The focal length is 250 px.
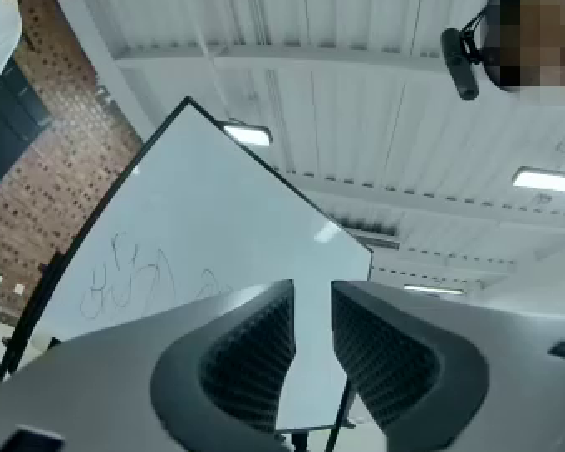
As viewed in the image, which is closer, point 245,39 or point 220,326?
point 220,326

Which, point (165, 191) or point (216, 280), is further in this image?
point (216, 280)

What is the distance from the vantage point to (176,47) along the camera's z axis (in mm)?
1868

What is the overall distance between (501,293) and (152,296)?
581.6 cm

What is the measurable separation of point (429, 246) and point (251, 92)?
3576 mm

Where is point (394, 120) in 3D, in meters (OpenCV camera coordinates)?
(0.953, -0.868, 1.851)

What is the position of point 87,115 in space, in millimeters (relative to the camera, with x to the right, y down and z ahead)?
(-2007, -965, 2066)

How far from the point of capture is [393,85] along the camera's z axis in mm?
1553

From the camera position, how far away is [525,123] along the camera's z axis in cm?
137.0

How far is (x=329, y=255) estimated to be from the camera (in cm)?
112.4

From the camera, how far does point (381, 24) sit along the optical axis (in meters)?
1.168

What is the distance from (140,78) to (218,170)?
2496mm

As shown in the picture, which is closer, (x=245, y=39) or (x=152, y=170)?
(x=152, y=170)

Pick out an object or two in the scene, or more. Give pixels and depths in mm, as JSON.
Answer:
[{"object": "scribbled whiteboard", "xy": [196, 240], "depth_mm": 737}]

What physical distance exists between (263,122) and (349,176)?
118.5cm

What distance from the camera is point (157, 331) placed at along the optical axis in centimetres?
8.0

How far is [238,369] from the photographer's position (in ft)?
0.279

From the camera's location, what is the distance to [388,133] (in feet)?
6.625
